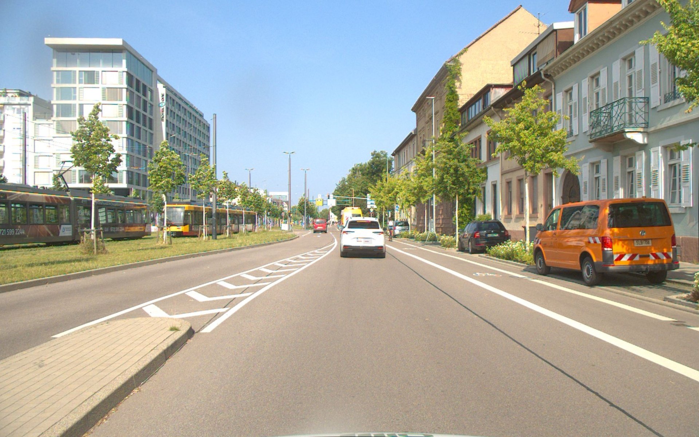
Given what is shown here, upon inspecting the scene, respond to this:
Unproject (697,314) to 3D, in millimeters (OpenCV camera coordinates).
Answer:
(5971, 1650, 10245)

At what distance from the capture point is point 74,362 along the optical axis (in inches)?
233

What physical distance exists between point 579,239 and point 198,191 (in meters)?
32.6

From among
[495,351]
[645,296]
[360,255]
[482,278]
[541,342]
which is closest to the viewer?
[495,351]

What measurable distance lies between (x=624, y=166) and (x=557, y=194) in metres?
6.38

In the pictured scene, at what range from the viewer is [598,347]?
746 cm

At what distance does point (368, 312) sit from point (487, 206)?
32.6 meters

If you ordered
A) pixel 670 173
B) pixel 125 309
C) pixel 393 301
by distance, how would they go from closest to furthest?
pixel 125 309, pixel 393 301, pixel 670 173

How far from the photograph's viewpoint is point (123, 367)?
18.5 feet

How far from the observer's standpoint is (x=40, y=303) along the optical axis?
1066cm

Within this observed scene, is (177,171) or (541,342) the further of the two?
(177,171)

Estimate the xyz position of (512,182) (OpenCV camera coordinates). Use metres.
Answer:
(9.52, -1.90, 35.68)

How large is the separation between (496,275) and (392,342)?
11.4 m

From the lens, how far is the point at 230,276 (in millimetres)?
16752

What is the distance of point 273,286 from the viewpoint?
1423 centimetres

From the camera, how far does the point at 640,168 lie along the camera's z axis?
69.0ft

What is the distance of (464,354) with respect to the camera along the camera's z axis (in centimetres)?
693

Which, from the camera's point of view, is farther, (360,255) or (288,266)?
(360,255)

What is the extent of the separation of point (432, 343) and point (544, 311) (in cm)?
386

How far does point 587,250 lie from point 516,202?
21444 mm

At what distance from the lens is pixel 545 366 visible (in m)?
6.38

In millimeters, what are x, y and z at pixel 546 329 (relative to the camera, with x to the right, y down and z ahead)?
(2841, 1627, 8750)

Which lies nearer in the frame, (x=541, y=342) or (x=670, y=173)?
(x=541, y=342)
